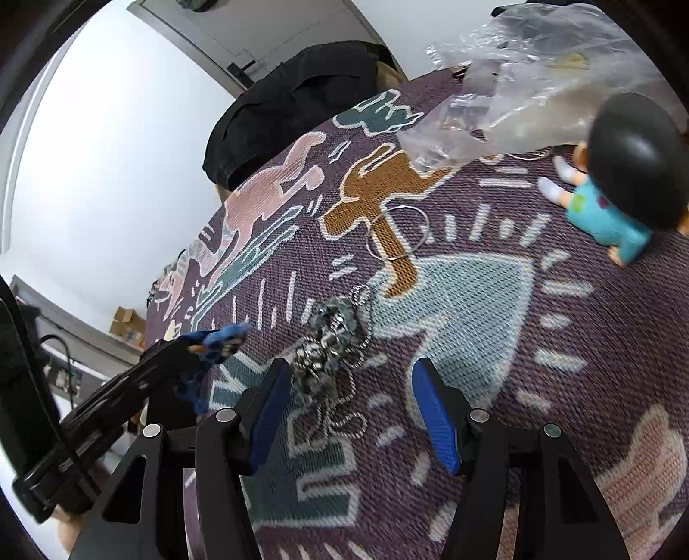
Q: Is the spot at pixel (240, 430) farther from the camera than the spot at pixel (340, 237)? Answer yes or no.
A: no
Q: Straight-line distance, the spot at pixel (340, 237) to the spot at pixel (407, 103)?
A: approx. 229 mm
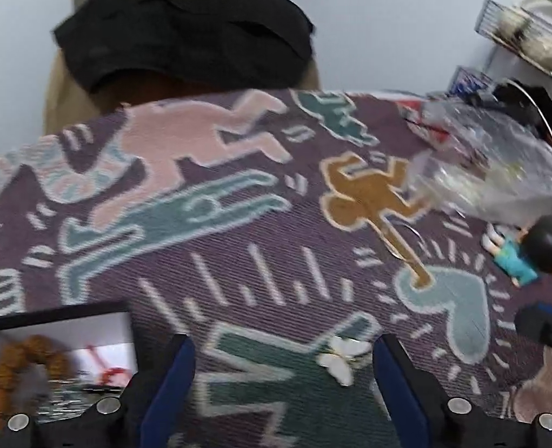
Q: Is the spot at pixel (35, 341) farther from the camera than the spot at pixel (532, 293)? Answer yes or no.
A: no
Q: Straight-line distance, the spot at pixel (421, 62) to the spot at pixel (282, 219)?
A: approx. 852 mm
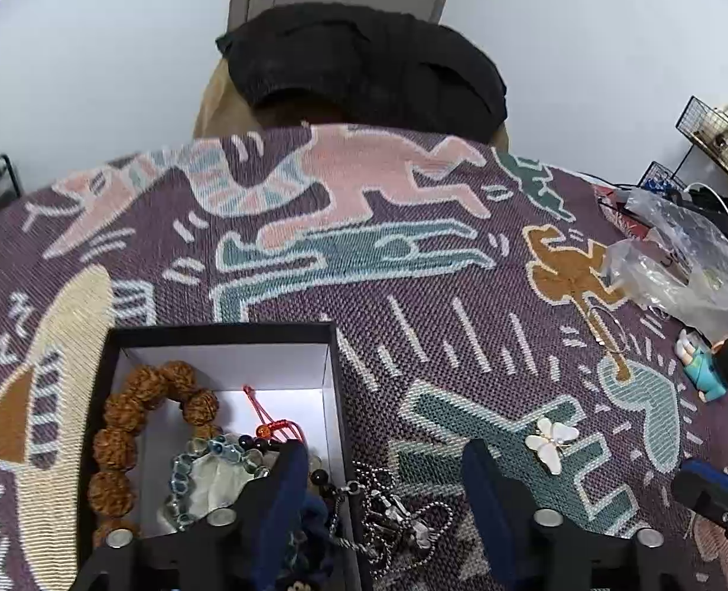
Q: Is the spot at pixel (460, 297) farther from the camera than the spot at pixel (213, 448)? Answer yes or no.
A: yes
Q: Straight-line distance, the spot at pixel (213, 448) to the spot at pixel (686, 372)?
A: approx. 418 mm
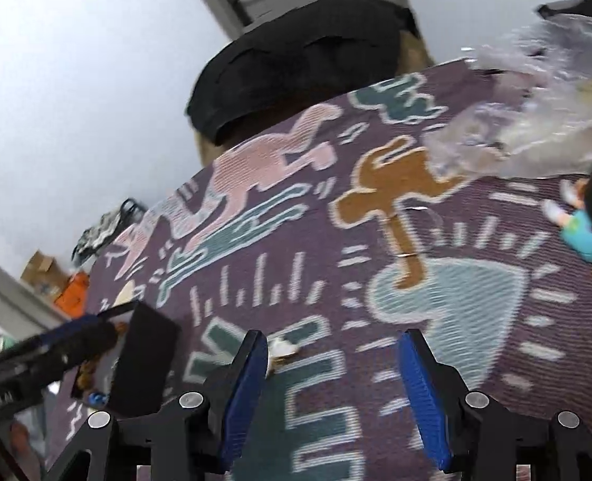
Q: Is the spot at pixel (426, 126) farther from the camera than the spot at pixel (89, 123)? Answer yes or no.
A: no
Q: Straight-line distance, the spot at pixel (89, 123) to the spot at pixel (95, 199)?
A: approx. 521 mm
